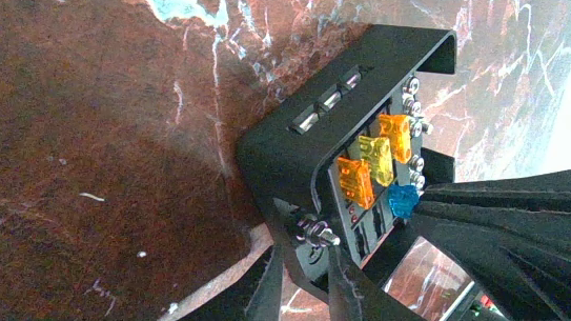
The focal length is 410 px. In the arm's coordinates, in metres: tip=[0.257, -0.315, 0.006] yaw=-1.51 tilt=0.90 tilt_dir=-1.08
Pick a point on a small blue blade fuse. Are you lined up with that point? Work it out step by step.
Small blue blade fuse: at (401, 199)
Spot straight below the gripper: (289, 249)
Offset right in the image ~ 0.048 m
Offset up in the image ~ 0.007 m
Image right, in the arm's axes = (cos(yaw), sin(yaw)) = (cos(-1.51), sin(-1.51)) = (0.061, -0.998)
Image up, in the arm's axes = (-sin(yaw), cos(yaw)) = (0.998, 0.061)
Move = offset right * image right + offset up * image up = 0.048 * (0.061, -0.998) + 0.007 * (0.998, 0.061) = (0.010, -0.047) m
New position = tip + move = (0.257, -0.315) + (0.010, -0.047) = (0.267, -0.362) m
Length of the move = sqrt(0.010**2 + (-0.047)**2) = 0.048 m
Lined up (within 0.02 m)? 0.048 >= 0.02, so no
